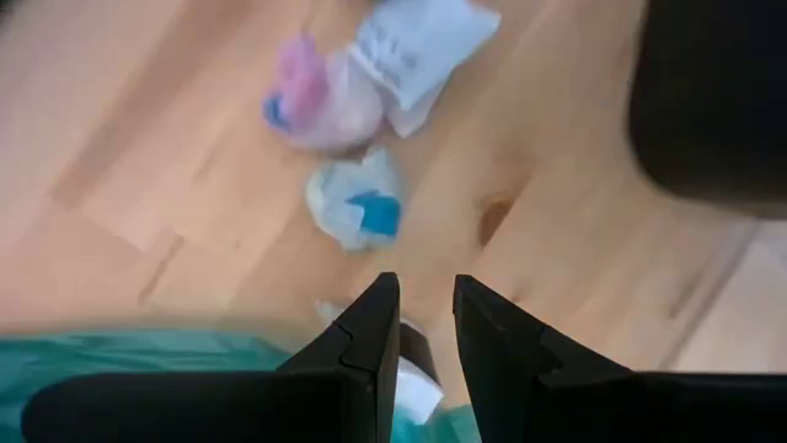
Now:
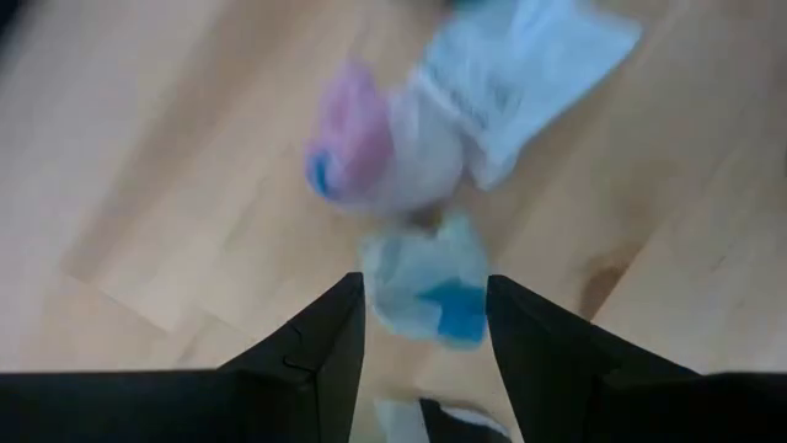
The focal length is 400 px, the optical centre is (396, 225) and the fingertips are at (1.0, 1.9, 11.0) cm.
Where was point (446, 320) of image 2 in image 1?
[367, 218]
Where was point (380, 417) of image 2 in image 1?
[320, 316]
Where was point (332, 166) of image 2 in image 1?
[285, 103]
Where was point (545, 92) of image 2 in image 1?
[438, 60]
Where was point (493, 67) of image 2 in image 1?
[405, 43]
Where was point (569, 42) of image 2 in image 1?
[454, 26]
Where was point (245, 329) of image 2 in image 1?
[209, 246]
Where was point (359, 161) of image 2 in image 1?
[305, 101]
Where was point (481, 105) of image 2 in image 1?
[396, 70]
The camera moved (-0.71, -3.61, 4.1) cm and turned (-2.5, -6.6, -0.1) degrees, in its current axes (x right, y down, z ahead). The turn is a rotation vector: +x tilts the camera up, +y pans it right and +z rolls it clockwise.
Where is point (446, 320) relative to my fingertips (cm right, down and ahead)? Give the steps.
In image 1: (367, 218)
Lens distortion: small
Corrected for the turn = (367, 218) rotated by (2.5, 6.6, 0.1) degrees = (413, 201)
Shift in y = 201 − 320 = -119 px
Pixels from centre = 201 − 225 = -24 px
Depth = (focal length × move down − pixels from centre × move ahead) / shift = (400 × (-3.61) − (-24) × 4.1) / (-119) = (-1444 − (-98.4)) / (-119) = -1345.6 / (-119) = 11.3 cm
Right of the camera = (x − centre x) × depth / focal length = (446 − 396) × 11.3 / 400 = 1.4 cm
Down from the camera = (y − centre y) × depth / focal length = (320 − 225) × 11.3 / 400 = 2.7 cm
Offset = (right, down, depth) − fingertips = (1.4, 2.7, 11.3) − (1.0, 1.9, 11.0) = (0.4, 0.8, 0.3) cm
If I closed now, would that point be between the fingertips? yes
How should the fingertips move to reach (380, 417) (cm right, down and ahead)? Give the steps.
In image 1: (320, 316)
Lens distortion: small
Corrected for the turn = (320, 316) rotated by (2.5, 6.6, 0.1) degrees = (367, 296)
Shift in y = 296 − 417 = -121 px
Pixels from centre = 296 − 225 = 71 px
Depth = (focal length × move down − pixels from centre × move ahead) / shift = (400 × (-3.61) − 71 × 4.1) / (-121) = (-1444 − 291.1) / (-121) = -1735.1 / (-121) = 14.3 cm
Right of the camera = (x − centre x) × depth / focal length = (380 − 396) × 14.3 / 400 = -0.6 cm
Down from the camera = (y − centre y) × depth / focal length = (417 − 225) × 14.3 / 400 = 6.9 cm
Offset = (right, down, depth) − fingertips = (-0.6, 6.9, 14.3) − (1.0, 1.9, 11.0) = (-1.6, 5.0, 3.3) cm
If I closed now, would that point be between the fingertips? no
